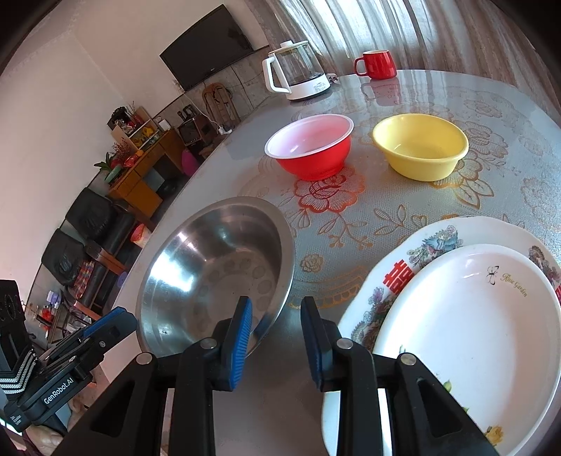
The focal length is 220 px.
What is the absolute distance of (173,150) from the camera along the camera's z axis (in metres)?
2.455

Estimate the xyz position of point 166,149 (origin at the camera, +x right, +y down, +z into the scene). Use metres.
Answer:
(-1.443, -1.258, 2.382)

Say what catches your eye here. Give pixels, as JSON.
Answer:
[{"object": "stacked plates", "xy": [467, 316]}]

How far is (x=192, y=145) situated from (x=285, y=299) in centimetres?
276.1

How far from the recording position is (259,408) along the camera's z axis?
134 millimetres

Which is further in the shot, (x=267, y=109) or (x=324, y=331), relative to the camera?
(x=267, y=109)

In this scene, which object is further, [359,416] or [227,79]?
[227,79]

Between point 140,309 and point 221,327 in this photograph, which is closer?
point 221,327

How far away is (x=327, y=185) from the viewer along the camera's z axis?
0.248 metres

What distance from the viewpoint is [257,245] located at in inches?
8.47

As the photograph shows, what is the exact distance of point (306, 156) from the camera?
0.210 meters

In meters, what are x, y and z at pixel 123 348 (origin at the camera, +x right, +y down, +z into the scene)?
(-0.234, 0.159, 0.241)

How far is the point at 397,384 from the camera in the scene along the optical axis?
5.8cm

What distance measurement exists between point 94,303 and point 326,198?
8.647 ft

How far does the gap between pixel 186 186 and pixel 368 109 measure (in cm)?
42.4

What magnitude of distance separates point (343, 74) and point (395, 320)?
73.53 inches

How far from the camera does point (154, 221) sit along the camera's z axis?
2.373 m

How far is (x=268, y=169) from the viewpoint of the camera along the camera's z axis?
33.0 centimetres
